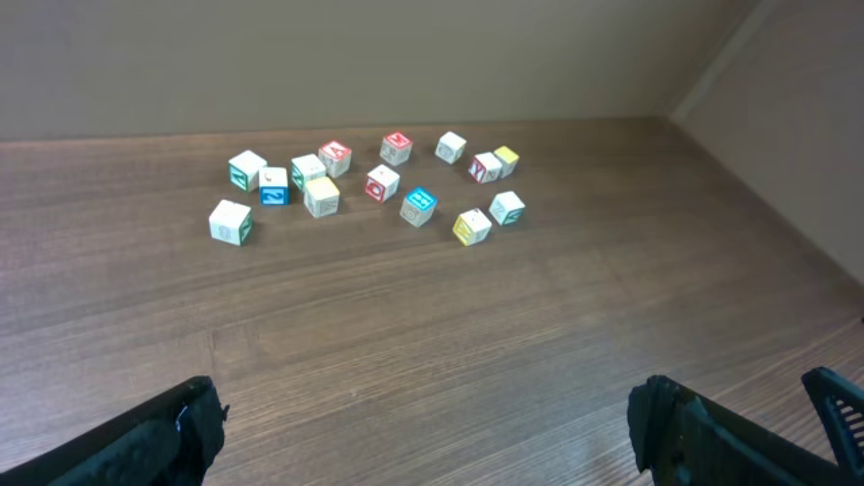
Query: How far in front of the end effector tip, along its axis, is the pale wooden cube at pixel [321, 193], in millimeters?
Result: about 396 mm
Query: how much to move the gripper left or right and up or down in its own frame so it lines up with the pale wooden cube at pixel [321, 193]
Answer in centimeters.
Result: left: 12.5 cm and down: 9.4 cm
